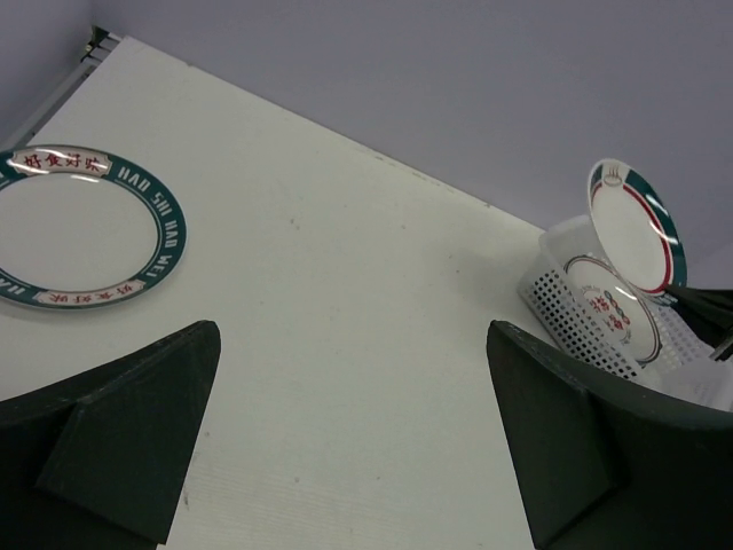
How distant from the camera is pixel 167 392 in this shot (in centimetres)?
11.3

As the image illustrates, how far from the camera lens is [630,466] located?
0.226 ft

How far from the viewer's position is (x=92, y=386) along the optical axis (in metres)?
0.089

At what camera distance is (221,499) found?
0.368 metres

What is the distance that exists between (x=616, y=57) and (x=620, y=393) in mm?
686

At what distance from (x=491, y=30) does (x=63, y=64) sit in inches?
21.97

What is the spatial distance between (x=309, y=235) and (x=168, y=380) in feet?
1.556

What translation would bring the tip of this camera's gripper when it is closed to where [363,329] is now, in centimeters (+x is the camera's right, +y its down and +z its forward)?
(-0.1, 4.1, 38.5)

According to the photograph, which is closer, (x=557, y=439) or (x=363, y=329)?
(x=557, y=439)

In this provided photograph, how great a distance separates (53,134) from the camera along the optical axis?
48.6cm

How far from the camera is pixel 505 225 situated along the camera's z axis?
0.813m

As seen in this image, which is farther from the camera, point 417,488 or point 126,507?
point 417,488

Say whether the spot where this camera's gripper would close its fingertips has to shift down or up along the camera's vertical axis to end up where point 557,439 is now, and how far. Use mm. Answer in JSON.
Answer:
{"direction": "down", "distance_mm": 18}

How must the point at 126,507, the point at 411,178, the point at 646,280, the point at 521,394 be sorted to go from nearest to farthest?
the point at 126,507 → the point at 521,394 → the point at 646,280 → the point at 411,178

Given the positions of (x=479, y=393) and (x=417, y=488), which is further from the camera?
(x=479, y=393)

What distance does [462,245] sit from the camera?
71.8cm

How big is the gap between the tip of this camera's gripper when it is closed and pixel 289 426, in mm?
312

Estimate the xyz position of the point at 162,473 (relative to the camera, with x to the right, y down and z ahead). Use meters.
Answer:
(-0.051, 0.048, 0.109)

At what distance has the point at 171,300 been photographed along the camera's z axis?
1.452 ft

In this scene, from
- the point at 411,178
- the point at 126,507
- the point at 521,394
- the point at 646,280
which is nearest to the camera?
the point at 126,507

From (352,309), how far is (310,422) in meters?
0.150

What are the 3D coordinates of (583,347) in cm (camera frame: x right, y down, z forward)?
(31.2, 9.7, 64.9)

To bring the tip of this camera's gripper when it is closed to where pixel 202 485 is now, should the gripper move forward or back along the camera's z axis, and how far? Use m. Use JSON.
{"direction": "forward", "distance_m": 0.217}

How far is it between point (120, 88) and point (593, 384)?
0.658 meters

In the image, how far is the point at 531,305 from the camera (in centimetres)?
69.9

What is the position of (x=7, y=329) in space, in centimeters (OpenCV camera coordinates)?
(-29.8, 4.0, 36.4)

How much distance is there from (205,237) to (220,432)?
0.219 m
